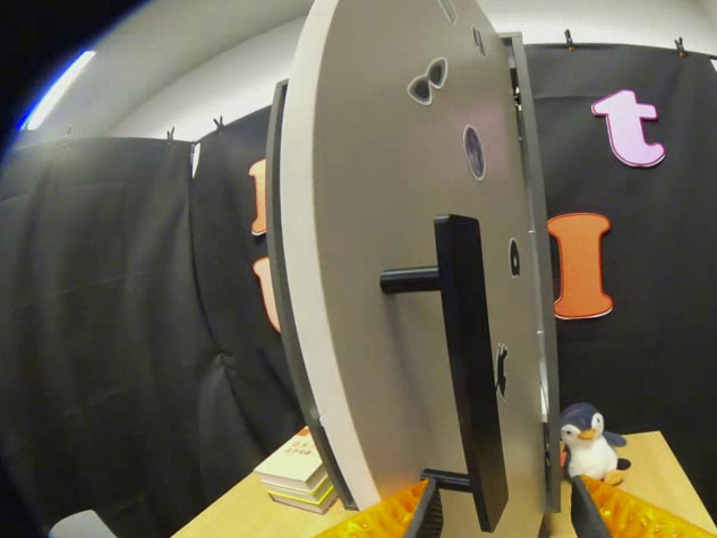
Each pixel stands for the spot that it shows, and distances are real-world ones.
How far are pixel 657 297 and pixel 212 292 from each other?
1.327m

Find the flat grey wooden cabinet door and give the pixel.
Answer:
(383,248)

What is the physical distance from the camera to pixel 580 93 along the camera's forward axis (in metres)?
0.741

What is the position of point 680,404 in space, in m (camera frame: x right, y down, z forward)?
(0.795, 0.385, 0.614)

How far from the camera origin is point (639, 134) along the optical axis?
2.206ft

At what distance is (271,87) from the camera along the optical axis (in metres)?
1.179

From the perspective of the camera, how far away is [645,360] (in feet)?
2.243

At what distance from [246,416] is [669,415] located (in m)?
1.341

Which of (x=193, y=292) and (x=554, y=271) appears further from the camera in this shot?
(x=193, y=292)

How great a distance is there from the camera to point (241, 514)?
2.300 ft

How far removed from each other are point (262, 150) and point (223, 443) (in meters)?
1.112

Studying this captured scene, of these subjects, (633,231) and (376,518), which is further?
(633,231)

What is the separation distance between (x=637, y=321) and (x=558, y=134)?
1.912ft

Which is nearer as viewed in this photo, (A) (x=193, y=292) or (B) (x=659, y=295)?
(B) (x=659, y=295)

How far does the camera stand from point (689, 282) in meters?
0.617

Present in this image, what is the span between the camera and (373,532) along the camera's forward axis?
0.293 ft

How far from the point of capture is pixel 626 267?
715 millimetres

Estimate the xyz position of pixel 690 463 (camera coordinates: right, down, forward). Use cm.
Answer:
(86.8, 60.9, 56.8)
